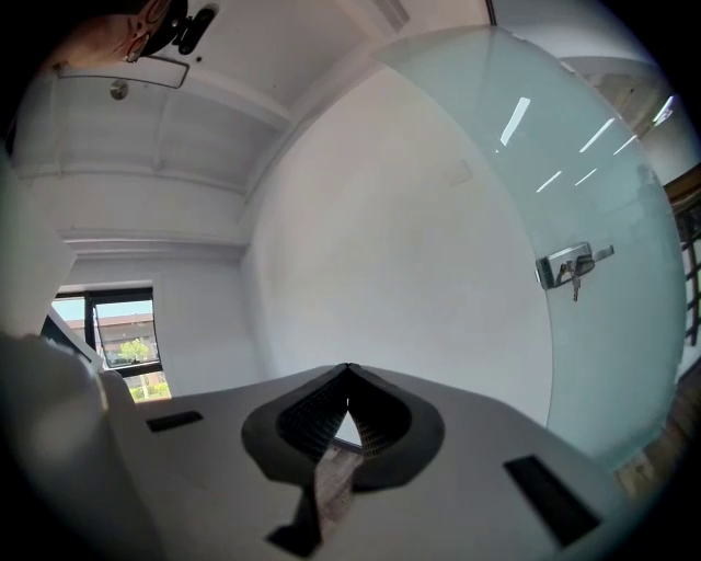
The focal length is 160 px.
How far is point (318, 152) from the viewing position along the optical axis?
37.76 inches

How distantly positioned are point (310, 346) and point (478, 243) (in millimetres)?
1074

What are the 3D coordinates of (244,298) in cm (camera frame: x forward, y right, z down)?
(176.5, -123.3, 19.0)

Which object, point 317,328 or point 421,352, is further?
point 317,328

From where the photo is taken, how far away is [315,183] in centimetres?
97.3

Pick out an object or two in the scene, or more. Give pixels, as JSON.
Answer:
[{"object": "glass door", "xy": [592, 186]}]

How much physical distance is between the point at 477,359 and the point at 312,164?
4.641ft

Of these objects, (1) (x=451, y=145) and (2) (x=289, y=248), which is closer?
(1) (x=451, y=145)

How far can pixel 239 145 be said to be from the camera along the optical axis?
1512 mm

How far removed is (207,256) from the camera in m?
1.550

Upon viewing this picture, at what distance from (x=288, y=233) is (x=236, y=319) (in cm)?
130.2

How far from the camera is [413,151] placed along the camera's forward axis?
0.604m

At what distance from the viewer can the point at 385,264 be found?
722 mm

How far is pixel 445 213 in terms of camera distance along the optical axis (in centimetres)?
56.2

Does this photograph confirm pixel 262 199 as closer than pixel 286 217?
No

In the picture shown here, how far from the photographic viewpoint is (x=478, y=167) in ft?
1.539

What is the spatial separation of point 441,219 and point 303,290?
2.869 ft

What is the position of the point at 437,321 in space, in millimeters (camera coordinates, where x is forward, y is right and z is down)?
(594, 346, 153)
